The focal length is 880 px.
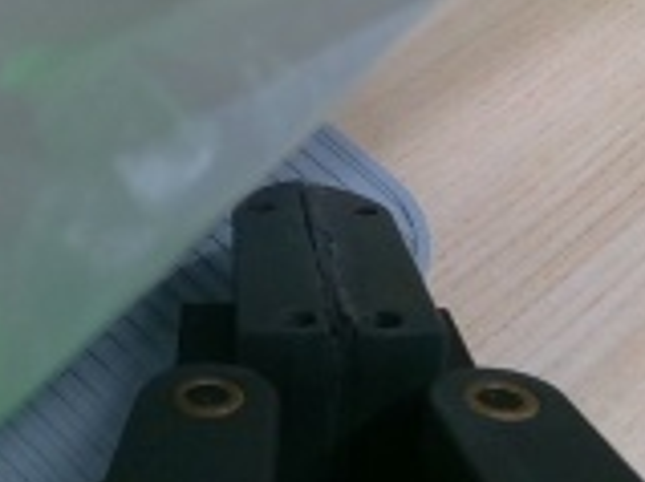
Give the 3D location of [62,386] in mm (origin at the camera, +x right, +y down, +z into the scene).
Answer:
(-30, 17, 100)

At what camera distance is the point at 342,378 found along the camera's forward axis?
0.08 m

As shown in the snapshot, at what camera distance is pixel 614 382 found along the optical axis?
13.3cm

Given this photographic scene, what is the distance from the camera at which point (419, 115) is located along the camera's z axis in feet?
0.50

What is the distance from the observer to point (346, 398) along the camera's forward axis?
0.255 feet

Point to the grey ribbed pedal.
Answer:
(123, 382)

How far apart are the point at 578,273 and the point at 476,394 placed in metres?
0.07

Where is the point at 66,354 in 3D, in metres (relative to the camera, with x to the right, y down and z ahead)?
(-0.031, 0.014, 0.105)

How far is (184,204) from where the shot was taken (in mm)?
125

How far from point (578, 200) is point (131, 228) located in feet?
0.24

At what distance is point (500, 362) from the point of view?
128 mm

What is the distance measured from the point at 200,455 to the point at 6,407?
0.04 meters

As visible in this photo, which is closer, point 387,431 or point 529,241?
point 387,431

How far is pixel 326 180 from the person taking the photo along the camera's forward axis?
12.7 cm

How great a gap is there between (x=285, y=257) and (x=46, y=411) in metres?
0.03

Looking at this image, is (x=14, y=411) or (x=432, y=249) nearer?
(x=14, y=411)

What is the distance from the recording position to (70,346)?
0.346 ft

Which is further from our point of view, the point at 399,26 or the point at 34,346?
the point at 399,26
